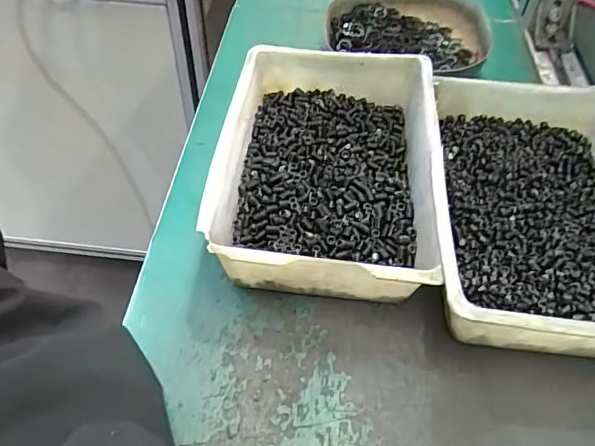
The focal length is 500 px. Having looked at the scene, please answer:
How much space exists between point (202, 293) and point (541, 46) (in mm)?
388

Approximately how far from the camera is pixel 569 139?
1.193 feet

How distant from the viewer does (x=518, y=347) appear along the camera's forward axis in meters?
0.279

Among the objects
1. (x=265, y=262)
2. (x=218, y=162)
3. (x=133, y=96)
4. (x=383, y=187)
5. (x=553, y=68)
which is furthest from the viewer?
(x=133, y=96)

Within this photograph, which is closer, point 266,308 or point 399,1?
point 266,308

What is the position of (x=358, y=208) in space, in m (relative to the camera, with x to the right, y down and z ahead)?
(0.040, -0.010, 0.326)

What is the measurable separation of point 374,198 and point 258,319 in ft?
0.366

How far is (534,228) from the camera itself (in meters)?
0.317

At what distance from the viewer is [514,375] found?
0.904 feet

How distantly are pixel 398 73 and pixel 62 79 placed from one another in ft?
1.780

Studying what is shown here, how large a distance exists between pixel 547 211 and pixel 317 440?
20.8 cm

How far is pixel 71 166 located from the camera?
836 millimetres

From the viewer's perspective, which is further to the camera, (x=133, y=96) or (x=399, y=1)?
(x=133, y=96)

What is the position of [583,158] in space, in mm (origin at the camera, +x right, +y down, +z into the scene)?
(204, -46, 355)

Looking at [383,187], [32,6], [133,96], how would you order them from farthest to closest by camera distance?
[133,96] > [32,6] > [383,187]

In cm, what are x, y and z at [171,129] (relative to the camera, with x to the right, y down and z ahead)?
(-19.5, -14.4, 76.9)

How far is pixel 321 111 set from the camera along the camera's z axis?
38.1 centimetres

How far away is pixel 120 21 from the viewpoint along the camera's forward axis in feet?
2.123

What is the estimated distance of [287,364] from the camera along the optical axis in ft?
0.923

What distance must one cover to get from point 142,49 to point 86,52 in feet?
0.266

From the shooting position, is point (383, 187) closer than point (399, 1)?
Yes

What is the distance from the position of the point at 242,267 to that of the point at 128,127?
0.558 meters

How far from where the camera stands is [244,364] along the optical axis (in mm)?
282
